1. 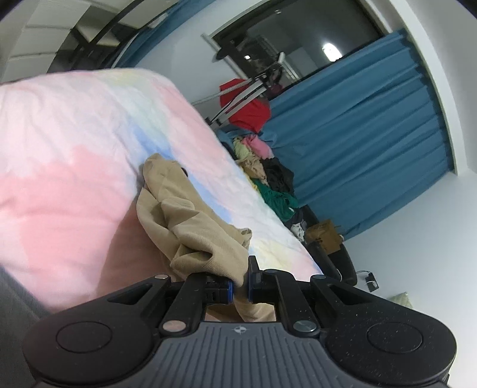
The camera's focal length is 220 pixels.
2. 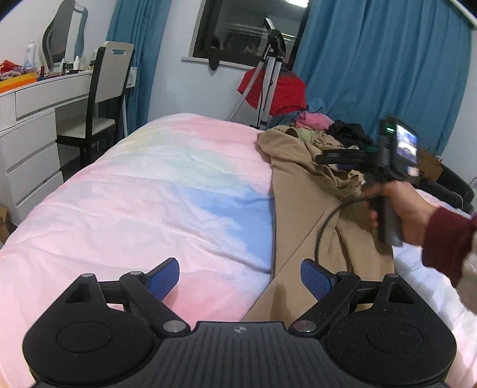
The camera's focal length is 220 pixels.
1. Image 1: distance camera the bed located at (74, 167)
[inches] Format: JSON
{"answer_in": 10.4}
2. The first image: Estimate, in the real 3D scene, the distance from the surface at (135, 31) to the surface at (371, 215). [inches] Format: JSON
{"answer_in": 108.7}
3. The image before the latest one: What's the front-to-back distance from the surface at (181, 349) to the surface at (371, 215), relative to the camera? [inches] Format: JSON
{"answer_in": 81.5}
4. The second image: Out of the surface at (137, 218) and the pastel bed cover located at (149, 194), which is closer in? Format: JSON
{"answer": "surface at (137, 218)"}
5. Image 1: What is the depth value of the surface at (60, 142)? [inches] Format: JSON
{"answer_in": 10.0}
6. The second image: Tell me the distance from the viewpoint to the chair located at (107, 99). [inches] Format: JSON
{"answer_in": 40.0}
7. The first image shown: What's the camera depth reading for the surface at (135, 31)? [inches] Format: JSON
{"answer_in": 42.7}
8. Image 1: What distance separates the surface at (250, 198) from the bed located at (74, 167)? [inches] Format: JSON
{"answer_in": 24.9}
